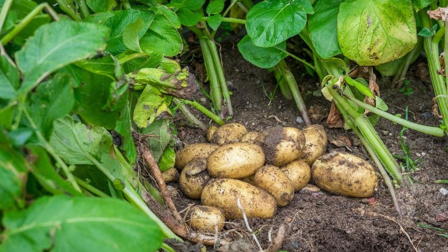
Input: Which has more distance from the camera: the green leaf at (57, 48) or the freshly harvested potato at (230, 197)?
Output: the freshly harvested potato
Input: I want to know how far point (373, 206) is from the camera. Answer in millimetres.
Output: 939 millimeters
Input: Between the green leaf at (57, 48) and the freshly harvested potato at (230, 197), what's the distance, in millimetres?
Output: 302 millimeters
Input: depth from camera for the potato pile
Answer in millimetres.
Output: 933 millimeters
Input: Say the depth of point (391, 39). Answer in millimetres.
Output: 972 millimeters
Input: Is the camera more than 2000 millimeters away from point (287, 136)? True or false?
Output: false
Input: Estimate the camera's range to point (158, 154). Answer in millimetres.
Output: 953 millimeters
